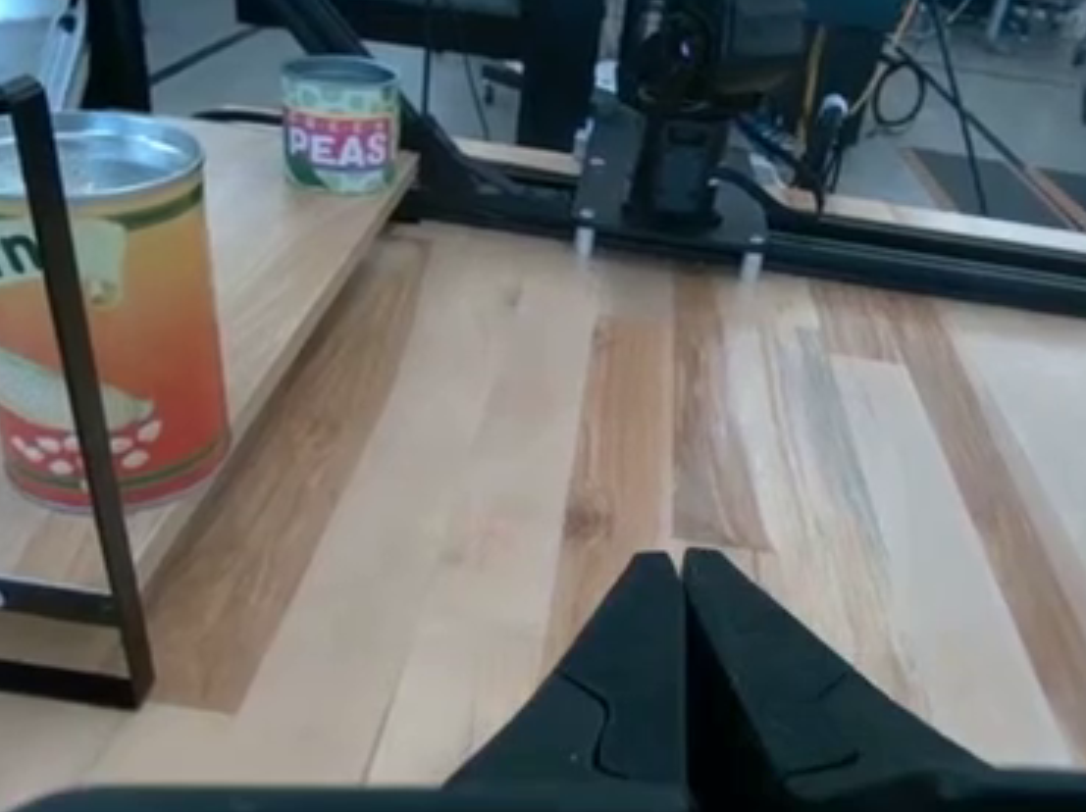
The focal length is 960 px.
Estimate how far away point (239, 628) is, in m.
0.313
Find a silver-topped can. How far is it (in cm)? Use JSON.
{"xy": [339, 86], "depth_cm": 49.0}
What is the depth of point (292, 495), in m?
0.373
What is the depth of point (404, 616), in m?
0.326
